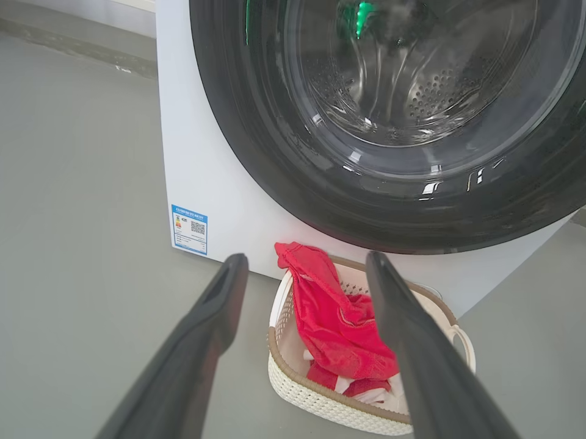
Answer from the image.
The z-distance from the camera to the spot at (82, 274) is 52.7 centimeters.
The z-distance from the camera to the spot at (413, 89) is 34.6 centimeters.
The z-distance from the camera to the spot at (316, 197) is 39.6 centimeters.
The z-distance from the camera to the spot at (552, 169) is 30.4 centimeters.
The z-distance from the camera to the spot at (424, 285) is 50.9 centimeters.
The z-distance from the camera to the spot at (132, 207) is 65.7 centimeters.
